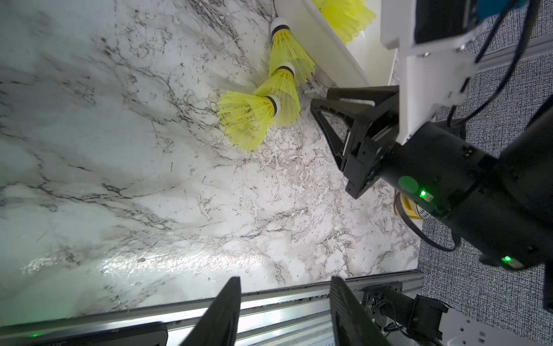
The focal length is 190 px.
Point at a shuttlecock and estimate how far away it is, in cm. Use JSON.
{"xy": [246, 112], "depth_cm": 22.2}
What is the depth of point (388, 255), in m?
0.517
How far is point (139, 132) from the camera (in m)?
0.186
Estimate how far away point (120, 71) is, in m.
0.176
